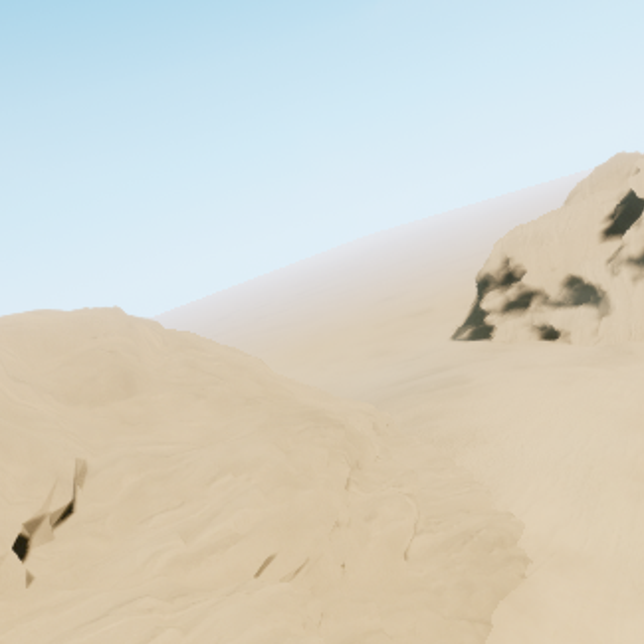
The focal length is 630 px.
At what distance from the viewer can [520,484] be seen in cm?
4021

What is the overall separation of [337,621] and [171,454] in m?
8.38

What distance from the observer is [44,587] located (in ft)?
58.3

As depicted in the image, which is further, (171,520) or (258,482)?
(258,482)

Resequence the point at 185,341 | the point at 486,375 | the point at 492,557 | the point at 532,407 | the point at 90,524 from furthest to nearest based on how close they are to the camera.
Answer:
the point at 486,375 → the point at 532,407 → the point at 185,341 → the point at 492,557 → the point at 90,524

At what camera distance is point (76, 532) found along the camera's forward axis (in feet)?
66.4

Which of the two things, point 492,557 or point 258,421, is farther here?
point 492,557

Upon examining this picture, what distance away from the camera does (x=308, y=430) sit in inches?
1131

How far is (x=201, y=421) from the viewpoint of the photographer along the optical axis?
28.6 meters

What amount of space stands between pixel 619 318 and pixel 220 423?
61.8 meters

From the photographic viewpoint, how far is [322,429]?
2935 centimetres

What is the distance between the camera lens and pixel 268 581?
62.0 feet

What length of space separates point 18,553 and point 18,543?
0.51m

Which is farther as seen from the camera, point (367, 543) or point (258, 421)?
point (258, 421)

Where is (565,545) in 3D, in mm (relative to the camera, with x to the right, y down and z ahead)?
(13458, 12155, 34208)

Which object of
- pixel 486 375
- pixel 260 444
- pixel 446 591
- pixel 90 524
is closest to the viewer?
pixel 90 524

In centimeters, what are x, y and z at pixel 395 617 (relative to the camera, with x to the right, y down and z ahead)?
(288, 1076, 2410)

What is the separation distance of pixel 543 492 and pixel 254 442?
22.0 meters

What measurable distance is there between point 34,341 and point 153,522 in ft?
37.1

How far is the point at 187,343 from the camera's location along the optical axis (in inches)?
1444

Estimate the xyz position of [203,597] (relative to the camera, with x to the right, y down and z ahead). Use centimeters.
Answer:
(-293, 710, 1776)

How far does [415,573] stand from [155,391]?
13.8 meters

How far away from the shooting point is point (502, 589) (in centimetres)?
2893
